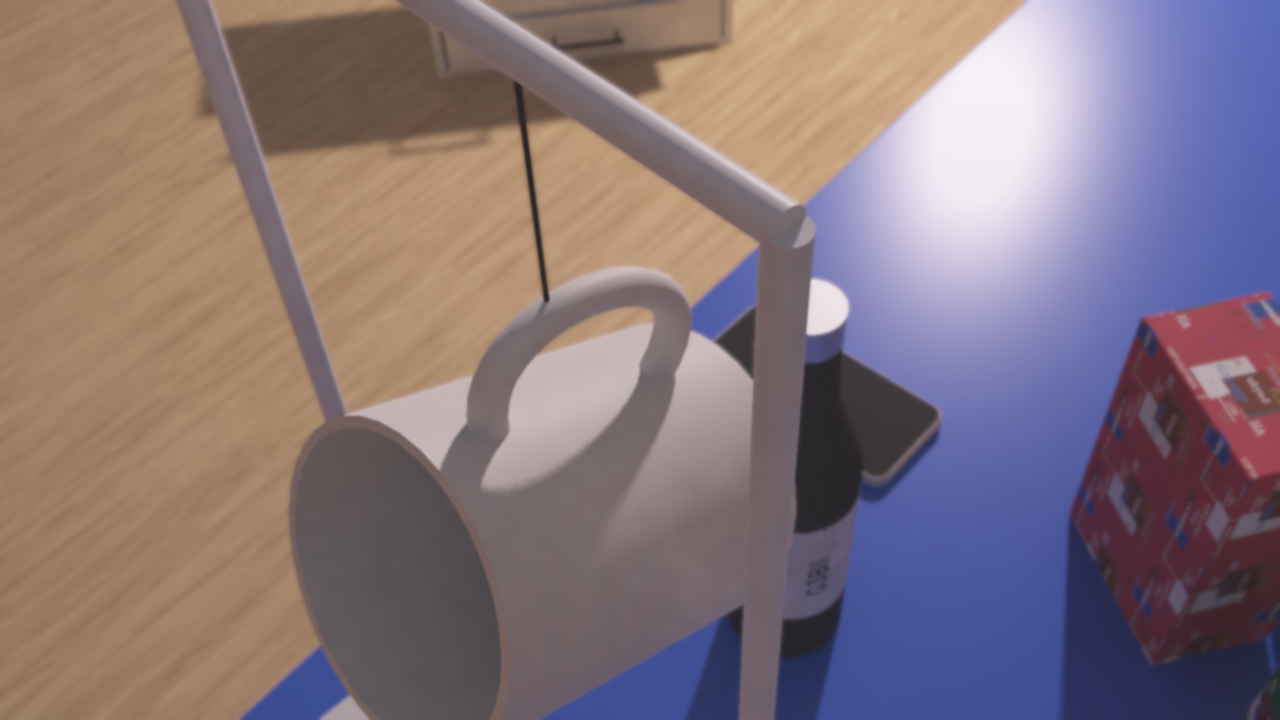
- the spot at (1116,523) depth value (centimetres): 67
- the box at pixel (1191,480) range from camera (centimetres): 59
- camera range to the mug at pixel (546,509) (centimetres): 30
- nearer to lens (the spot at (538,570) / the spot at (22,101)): spot at (538,570)
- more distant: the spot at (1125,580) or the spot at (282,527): spot at (282,527)
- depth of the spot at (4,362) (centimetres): 201
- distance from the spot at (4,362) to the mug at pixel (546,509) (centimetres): 196
